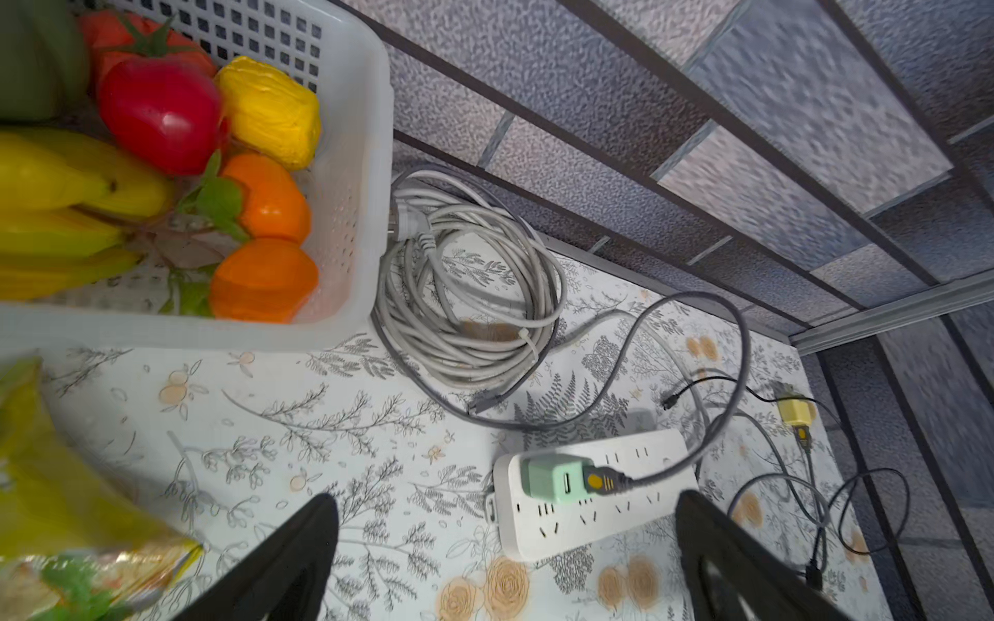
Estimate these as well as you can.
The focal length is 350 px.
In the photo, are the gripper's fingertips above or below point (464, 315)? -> In the photo, the gripper's fingertips are below point (464, 315).
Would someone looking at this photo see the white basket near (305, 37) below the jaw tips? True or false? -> False.
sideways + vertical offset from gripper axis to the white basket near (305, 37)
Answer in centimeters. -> Move the gripper 15.3 centimetres left and 14.2 centimetres up.
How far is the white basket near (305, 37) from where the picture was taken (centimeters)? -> About 27.2 centimetres from the camera.
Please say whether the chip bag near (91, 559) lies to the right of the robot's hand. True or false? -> False.
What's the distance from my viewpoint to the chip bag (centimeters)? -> That's 15.6 centimetres.
